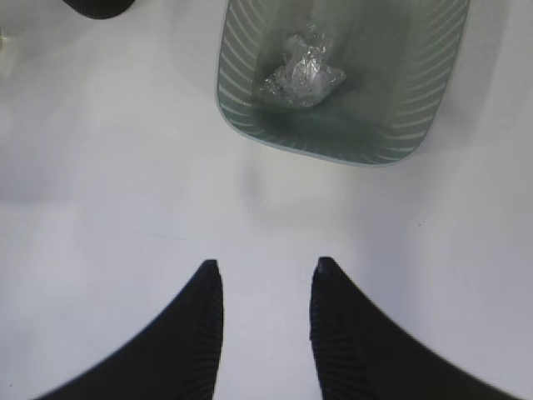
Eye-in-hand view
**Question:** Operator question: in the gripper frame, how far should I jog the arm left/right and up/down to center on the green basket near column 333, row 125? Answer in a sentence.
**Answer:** To line the gripper up with the green basket near column 333, row 125 in its own frame, it should move 6.6 cm to the right and 2.9 cm down.

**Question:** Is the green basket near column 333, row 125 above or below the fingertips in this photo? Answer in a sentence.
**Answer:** In the photo, the green basket near column 333, row 125 is above the fingertips.

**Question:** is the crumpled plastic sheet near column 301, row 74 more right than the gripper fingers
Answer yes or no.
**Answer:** yes

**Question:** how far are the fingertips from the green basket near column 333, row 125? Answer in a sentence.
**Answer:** The green basket near column 333, row 125 sits 25.8 cm from the gripper's fingertips.

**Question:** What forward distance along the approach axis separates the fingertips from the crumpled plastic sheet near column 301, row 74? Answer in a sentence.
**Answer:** The remaining forward travel before the fingers are even with the crumpled plastic sheet near column 301, row 74 is 23.5 cm.

